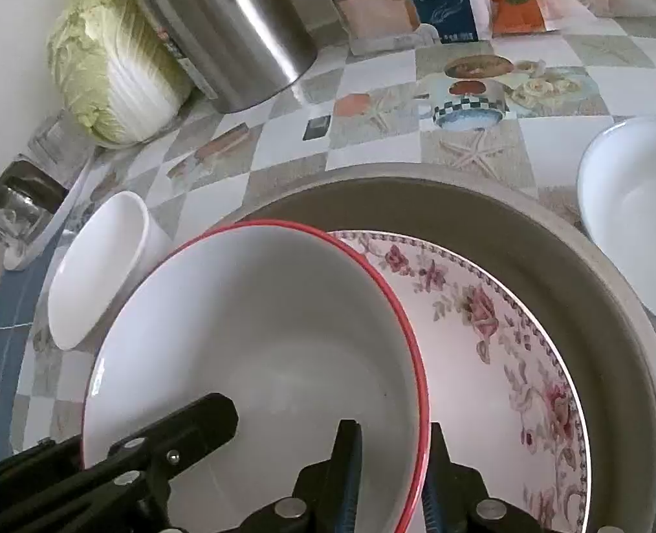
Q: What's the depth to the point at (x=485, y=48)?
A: 28 centimetres
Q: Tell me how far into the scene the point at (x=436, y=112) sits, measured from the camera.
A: 26 centimetres
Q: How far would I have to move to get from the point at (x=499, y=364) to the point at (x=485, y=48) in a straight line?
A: 28 centimetres
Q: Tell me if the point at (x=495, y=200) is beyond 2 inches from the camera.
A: Yes
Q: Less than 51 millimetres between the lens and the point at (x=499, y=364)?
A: No
